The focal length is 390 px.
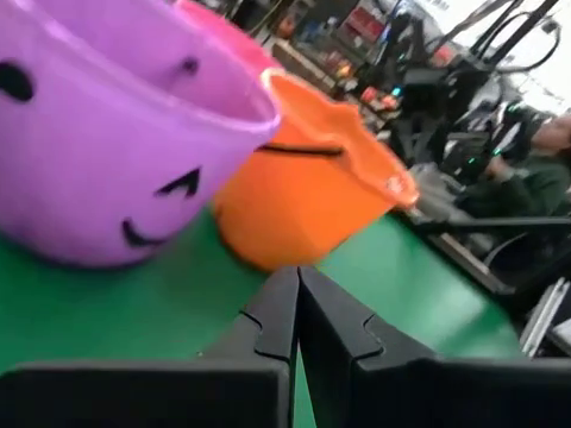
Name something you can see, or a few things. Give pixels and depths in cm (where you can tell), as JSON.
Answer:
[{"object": "person", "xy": [548, 167]}, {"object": "buckets", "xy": [281, 212], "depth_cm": 30.0}]

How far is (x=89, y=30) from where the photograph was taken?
262 millimetres

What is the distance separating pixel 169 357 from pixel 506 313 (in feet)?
2.239

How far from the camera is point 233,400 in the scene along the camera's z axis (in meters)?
0.035

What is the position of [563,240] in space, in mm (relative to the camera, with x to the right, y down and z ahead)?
(489, 47, 698)

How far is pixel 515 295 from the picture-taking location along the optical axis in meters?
0.720

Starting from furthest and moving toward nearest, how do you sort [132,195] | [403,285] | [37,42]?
[403,285]
[132,195]
[37,42]

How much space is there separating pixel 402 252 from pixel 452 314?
114 millimetres

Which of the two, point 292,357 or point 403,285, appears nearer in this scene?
point 292,357

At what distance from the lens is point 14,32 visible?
13.7 cm

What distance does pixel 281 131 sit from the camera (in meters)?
0.265

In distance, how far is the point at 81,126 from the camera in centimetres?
15.4

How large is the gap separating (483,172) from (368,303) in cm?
172.5

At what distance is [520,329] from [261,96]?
2.162 ft

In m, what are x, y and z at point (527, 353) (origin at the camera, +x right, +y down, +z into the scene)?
(0.386, 0.224, 0.629)

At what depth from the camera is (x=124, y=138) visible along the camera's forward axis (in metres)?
0.159

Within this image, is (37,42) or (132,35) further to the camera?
(132,35)

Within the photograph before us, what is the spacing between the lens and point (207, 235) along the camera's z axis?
0.334 metres
